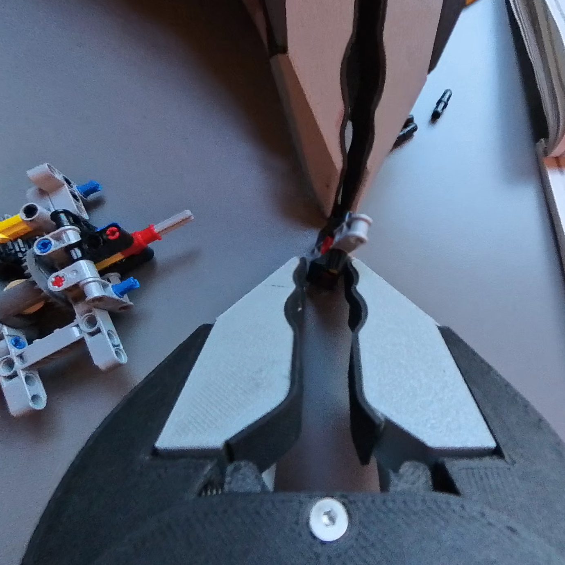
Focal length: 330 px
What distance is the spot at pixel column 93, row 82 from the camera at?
0.19 meters.
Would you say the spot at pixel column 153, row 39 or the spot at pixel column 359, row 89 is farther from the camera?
The spot at pixel column 153, row 39.
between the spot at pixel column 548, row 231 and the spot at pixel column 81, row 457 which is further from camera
The spot at pixel column 548, row 231.
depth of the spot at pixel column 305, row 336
0.15 meters.
